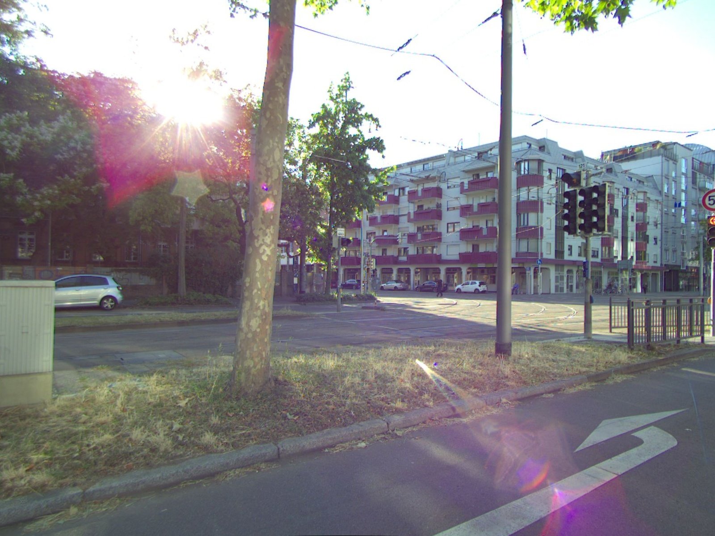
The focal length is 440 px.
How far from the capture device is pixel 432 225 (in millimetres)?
64169

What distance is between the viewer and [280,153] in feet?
15.3

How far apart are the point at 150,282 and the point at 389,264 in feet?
138

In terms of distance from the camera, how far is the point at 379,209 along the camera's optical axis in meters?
65.6

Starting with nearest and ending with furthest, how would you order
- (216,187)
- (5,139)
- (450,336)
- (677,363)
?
(677,363) → (450,336) → (5,139) → (216,187)

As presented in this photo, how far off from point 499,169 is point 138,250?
41.9 m

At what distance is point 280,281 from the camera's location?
30713 mm

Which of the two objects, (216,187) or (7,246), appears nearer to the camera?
(216,187)

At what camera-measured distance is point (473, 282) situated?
170 feet

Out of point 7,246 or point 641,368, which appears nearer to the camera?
point 641,368

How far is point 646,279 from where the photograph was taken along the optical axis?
69.3 m

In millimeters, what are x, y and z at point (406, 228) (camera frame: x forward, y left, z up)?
(61908, -6873, 5359)

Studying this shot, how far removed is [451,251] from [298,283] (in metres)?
29.4

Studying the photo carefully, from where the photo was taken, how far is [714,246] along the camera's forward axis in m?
53.3

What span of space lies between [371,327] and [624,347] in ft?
21.1

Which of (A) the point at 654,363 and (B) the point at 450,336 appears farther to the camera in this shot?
(B) the point at 450,336

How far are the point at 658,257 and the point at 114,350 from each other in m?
82.7

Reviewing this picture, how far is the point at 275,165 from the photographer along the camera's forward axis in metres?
4.61

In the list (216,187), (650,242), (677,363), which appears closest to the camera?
(677,363)

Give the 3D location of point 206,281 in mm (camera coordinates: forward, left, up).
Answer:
(27364, 9510, -812)

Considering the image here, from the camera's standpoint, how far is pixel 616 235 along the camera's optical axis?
6311 cm

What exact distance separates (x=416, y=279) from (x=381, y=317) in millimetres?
50117

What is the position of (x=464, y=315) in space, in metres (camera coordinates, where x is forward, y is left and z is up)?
(17.32, -4.16, -1.77)
